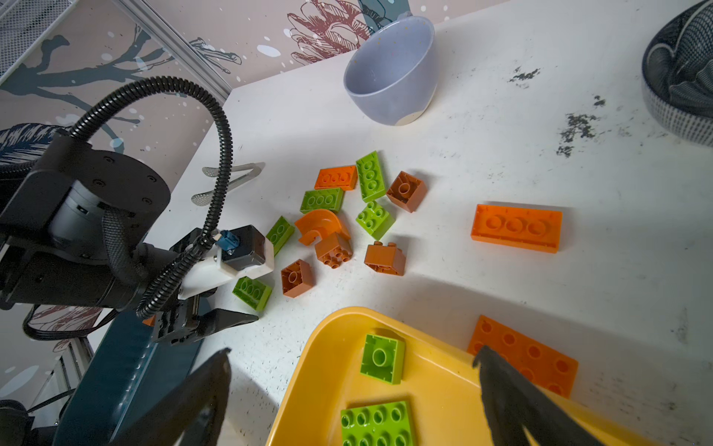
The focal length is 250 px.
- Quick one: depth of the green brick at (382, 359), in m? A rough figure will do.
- 0.22 metres
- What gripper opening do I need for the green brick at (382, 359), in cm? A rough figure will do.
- 4 centimetres
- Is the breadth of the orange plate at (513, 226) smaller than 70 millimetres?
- yes
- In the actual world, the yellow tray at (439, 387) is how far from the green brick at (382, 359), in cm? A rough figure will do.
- 5 centimetres
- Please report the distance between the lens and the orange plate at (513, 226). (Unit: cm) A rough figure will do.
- 22 centimetres
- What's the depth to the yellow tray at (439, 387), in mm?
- 202 millimetres
